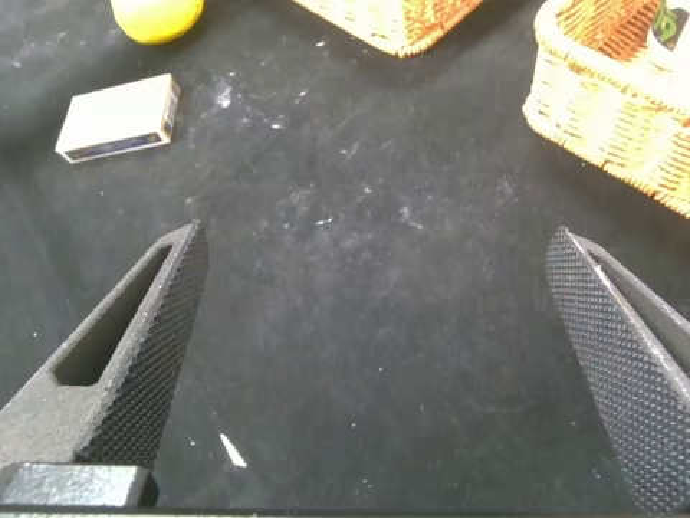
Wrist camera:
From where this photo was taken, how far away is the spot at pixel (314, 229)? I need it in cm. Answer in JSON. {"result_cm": 30.9}
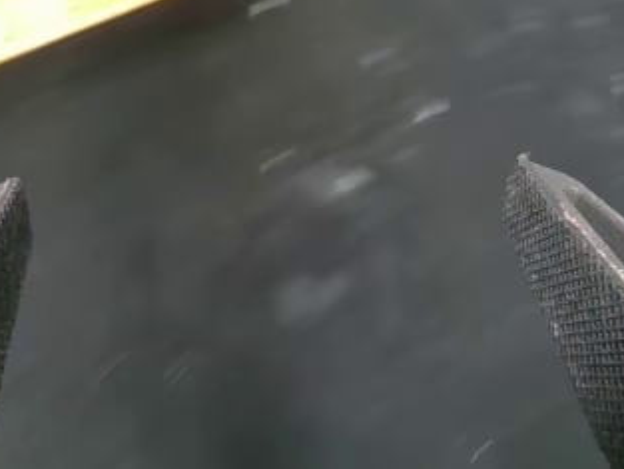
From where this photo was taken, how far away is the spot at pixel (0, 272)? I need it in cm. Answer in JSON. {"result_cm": 9.8}
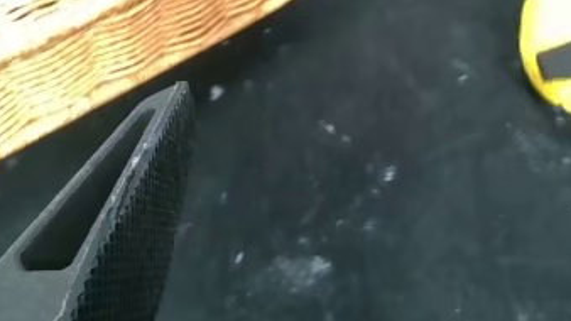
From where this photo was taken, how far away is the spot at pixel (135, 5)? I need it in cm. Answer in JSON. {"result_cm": 21.0}
